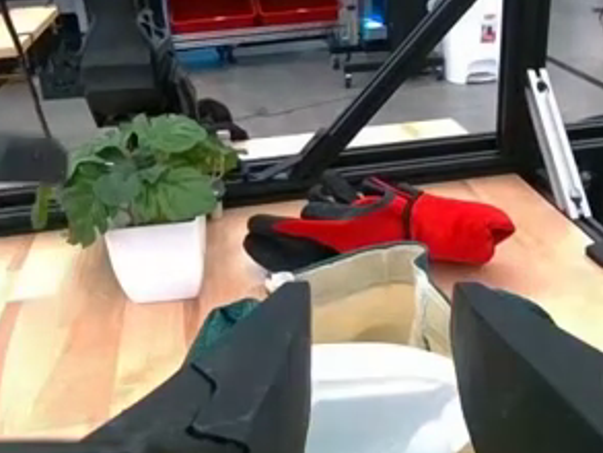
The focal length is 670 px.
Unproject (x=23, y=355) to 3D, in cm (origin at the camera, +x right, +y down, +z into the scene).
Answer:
(-19.0, 8.8, 46.6)

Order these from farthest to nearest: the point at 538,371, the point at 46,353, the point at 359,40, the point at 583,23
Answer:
the point at 583,23, the point at 359,40, the point at 46,353, the point at 538,371

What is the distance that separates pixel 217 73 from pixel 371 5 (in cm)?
100.5

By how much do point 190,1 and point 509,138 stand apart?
3.550 meters

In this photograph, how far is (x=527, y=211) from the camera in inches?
23.67

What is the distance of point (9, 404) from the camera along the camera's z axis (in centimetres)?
42.2

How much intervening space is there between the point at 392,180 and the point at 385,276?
427 millimetres

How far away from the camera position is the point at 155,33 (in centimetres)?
56.3

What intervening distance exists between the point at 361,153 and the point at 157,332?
312 millimetres

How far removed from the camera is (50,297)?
1.735 feet

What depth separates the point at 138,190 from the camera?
0.454 meters

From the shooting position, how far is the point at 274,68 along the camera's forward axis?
404.5 cm

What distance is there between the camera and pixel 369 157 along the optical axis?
27.35 inches

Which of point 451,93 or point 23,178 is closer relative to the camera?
point 23,178

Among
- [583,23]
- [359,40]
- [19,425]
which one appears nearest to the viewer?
[19,425]

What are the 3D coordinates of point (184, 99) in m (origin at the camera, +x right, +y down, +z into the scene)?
(-0.102, -0.111, 0.583)

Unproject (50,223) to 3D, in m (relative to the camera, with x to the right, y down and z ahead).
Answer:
(-0.235, -0.003, 0.633)

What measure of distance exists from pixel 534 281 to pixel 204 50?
397.2cm

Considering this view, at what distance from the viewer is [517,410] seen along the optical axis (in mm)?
78

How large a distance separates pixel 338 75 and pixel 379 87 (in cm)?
328.1

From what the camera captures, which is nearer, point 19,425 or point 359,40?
point 19,425

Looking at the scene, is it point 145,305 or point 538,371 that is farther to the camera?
point 145,305

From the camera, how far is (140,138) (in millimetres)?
464
